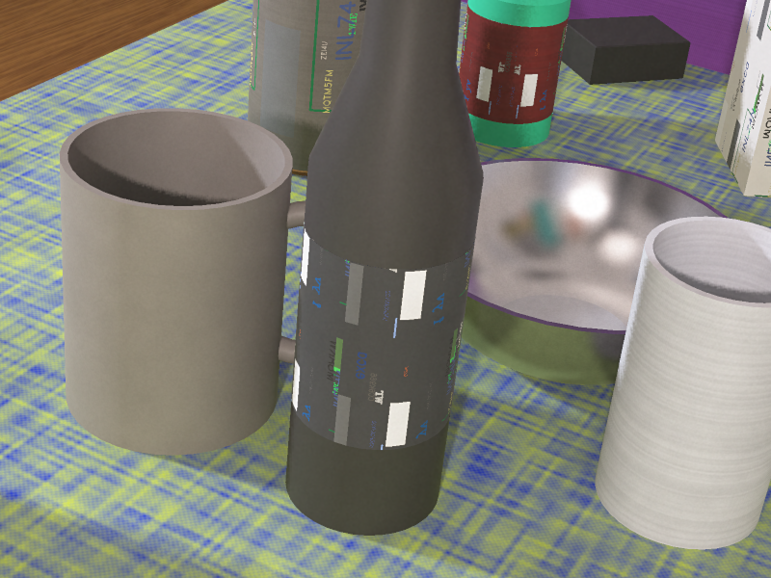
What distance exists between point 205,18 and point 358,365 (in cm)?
53.4

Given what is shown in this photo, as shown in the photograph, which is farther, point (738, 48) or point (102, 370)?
point (738, 48)

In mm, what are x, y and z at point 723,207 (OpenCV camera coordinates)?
(188, -45, 802)

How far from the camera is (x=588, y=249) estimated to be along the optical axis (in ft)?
2.321

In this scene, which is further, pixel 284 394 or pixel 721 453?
pixel 284 394

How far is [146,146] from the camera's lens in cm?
58.8

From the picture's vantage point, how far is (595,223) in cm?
70.9

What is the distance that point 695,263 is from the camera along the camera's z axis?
0.555 metres

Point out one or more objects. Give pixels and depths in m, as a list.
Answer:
- mug (174, 277): 0.526 m

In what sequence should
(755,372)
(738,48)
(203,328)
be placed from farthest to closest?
1. (738,48)
2. (203,328)
3. (755,372)

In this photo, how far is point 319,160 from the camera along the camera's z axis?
18.87 inches

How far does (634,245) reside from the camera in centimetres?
70.1

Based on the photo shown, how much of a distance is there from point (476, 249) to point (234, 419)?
17.6 cm

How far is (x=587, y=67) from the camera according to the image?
0.938m

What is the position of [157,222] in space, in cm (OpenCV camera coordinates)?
(-8.1, -2.4, 51.4)

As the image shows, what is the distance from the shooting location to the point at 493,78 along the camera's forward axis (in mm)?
824

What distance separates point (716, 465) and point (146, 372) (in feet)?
0.706

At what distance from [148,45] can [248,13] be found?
9.5cm
